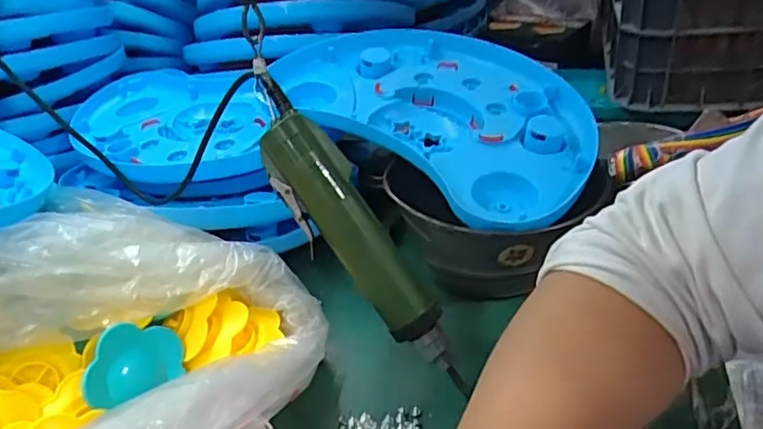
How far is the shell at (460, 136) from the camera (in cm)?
59.7
